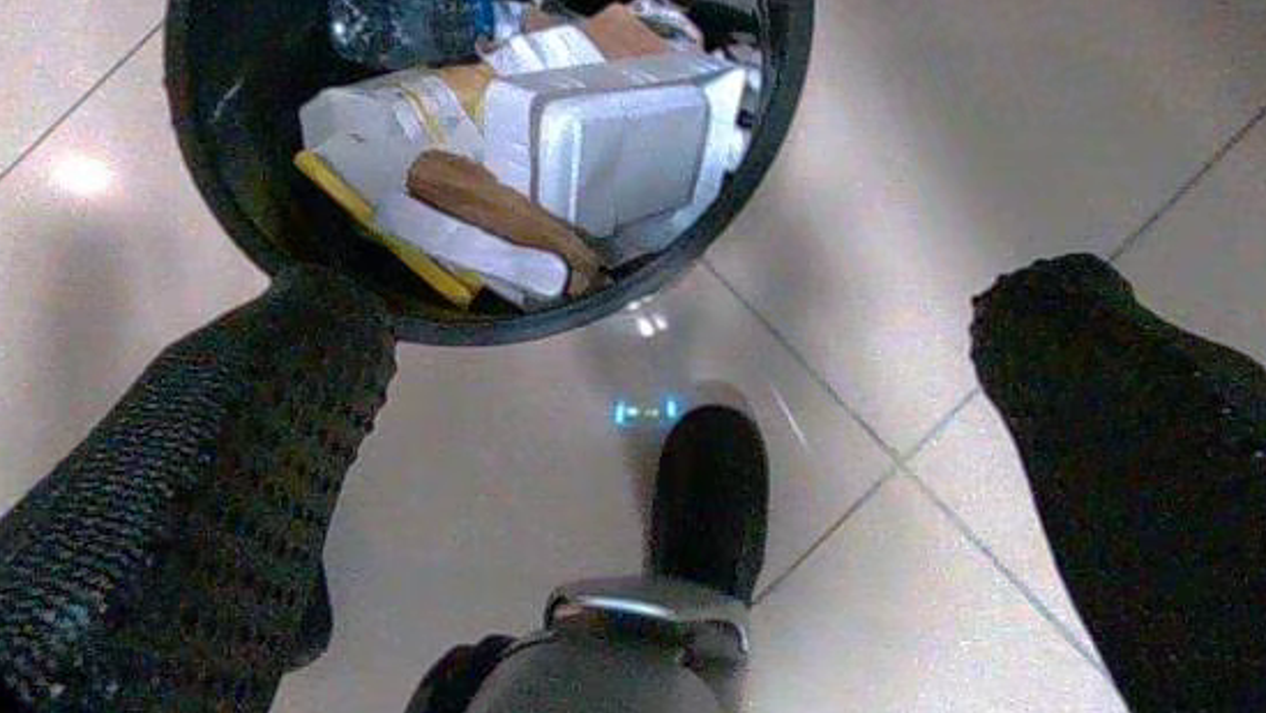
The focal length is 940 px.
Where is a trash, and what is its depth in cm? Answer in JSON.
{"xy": [395, 21], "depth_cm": 49.2}
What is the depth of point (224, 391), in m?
0.072
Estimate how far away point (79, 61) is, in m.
0.679
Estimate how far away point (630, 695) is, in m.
0.226
